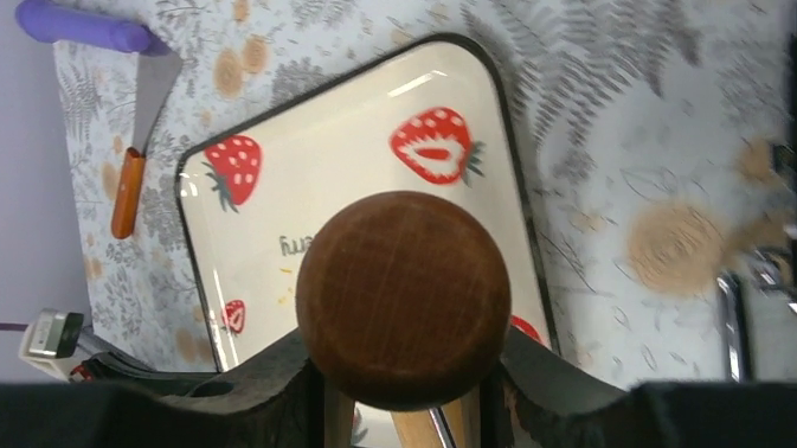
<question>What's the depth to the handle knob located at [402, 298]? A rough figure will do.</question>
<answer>8 centimetres</answer>
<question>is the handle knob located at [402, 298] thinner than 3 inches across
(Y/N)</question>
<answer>Y</answer>
